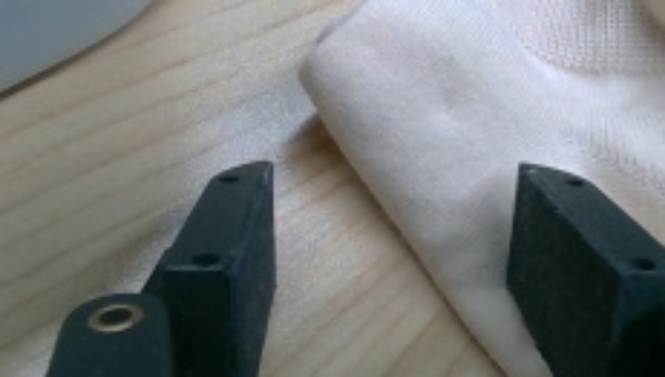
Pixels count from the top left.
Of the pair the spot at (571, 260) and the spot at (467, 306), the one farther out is the spot at (467, 306).
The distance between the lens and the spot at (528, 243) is 0.09 m.
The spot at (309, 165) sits 0.12 m from the camera.
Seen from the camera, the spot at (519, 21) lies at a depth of 0.11 m.
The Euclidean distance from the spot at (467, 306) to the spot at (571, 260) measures 0.03 m.
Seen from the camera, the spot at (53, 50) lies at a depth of 0.11 m.
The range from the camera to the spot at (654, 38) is 0.11 m.
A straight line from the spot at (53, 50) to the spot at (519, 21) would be 0.09 m long.
